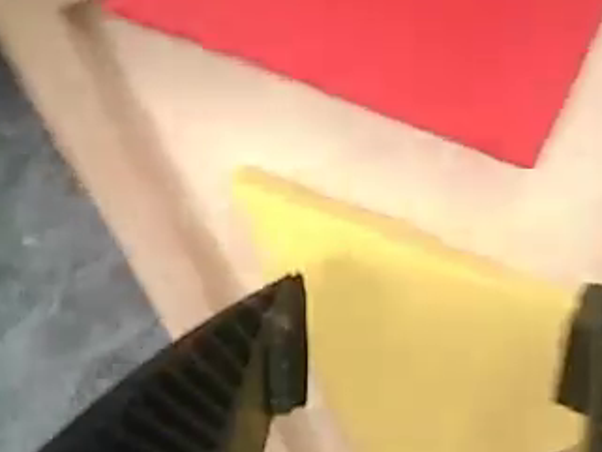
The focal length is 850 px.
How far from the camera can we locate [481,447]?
15.7 centimetres

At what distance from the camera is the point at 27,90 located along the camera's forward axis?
133mm

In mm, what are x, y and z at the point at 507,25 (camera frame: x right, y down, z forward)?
(31, -30, 125)

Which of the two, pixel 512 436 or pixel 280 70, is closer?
pixel 280 70

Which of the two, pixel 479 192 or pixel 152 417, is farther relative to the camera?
pixel 479 192

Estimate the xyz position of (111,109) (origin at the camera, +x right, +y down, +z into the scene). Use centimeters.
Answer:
(-2.9, -1.8, 13.0)

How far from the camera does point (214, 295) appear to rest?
142 mm

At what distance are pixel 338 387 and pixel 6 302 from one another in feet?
0.19

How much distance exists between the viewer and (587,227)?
0.473ft

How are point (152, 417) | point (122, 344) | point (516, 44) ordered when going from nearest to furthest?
point (152, 417)
point (516, 44)
point (122, 344)

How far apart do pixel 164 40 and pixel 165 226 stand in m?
0.03

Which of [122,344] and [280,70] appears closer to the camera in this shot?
[280,70]

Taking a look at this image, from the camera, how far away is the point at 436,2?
0.406 ft

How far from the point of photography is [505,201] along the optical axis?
14.2cm

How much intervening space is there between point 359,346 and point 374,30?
0.182 ft

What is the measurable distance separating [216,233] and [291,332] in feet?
0.10

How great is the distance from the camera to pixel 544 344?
148 millimetres

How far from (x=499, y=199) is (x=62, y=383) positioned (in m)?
0.08

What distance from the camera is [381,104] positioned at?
5.10 inches

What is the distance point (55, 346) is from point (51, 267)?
0.049ft

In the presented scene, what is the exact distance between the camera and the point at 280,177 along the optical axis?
14.0cm

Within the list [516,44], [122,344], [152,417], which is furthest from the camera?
[122,344]

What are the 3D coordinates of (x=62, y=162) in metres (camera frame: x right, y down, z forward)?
(-0.038, -0.010, 0.138)
